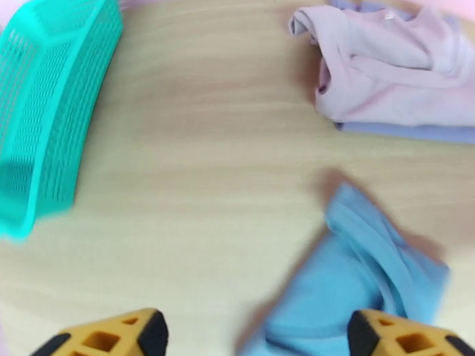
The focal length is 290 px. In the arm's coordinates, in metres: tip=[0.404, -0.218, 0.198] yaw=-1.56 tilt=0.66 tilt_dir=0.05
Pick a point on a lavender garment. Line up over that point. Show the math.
Lavender garment: at (420, 132)
Going straight down, the gripper lands at: (260, 268)
Gap right in the image ≈ 0.181 m
Gap up in the image ≈ 0.138 m
Image right, in the arm's axes = (cos(yaw), sin(yaw)) = (cos(-1.56), sin(-1.56)) = (0.011, -1.000)
Image up, in the arm's axes = (-sin(yaw), cos(yaw)) = (1.000, 0.011)
Move = gap right × image right + gap up × image up = 0.181 × (0.011, -1.000) + 0.138 × (1.000, 0.011) = (0.140, -0.179) m
Goal = tip + move = (0.404, -0.218) + (0.140, -0.179) = (0.544, -0.397) m
Length of the move = √(0.140² + (-0.179)²) = 0.227 m
Lined up already (within 0.02 m)? 0.227 ≥ 0.02, so no
